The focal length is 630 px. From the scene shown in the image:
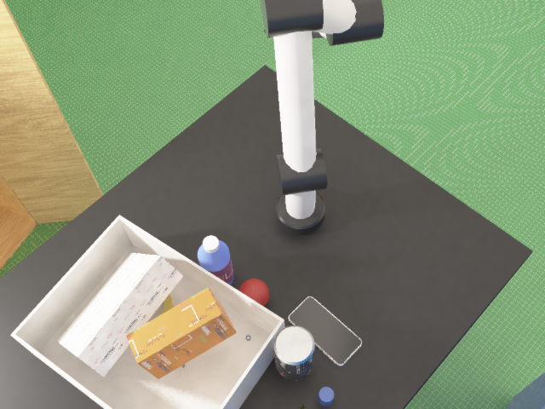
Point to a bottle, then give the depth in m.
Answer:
(216, 259), 1.199 m

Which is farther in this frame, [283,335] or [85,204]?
[85,204]

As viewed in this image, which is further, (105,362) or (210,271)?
(210,271)

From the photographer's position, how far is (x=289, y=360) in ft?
3.641

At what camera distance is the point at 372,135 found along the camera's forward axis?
7.842 feet

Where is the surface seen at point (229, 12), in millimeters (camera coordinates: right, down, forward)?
(-189, -845, 2752)

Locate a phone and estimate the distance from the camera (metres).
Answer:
(326, 331), 1.241 metres

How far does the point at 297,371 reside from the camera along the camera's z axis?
114.8cm

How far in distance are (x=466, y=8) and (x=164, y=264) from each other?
212.2cm

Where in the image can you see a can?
[294,352]

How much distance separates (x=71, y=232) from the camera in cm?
138.2

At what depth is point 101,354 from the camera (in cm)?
106.8

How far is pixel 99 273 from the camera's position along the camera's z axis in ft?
4.246

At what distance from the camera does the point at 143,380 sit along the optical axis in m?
1.208

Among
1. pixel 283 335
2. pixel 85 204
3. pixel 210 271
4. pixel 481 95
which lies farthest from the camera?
pixel 481 95

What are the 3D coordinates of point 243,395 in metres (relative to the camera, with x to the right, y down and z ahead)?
(-0.054, 0.352, 1.152)

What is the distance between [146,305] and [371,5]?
0.647 meters

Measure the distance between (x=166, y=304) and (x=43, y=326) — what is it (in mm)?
238

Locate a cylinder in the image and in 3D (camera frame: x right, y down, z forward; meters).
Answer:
(326, 396), at (0.100, 0.353, 1.151)

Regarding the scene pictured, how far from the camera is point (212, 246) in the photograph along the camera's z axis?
3.863 ft

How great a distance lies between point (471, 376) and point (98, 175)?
147.2 cm
